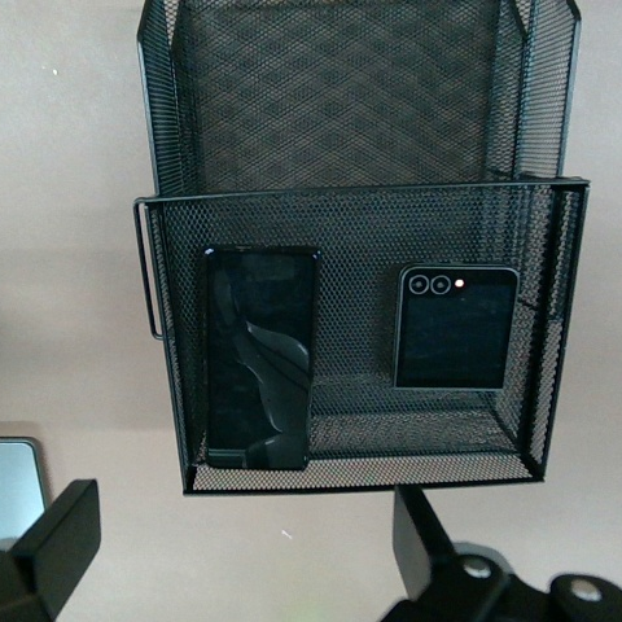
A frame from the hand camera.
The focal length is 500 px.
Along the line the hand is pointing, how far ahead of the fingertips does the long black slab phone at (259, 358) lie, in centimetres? approx. 16.1cm
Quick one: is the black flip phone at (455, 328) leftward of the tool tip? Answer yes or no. no
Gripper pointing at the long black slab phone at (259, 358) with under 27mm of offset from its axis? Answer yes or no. yes
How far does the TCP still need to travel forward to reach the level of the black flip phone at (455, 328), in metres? approx. 0.150m
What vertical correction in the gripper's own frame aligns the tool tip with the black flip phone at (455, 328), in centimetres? 3.3cm up
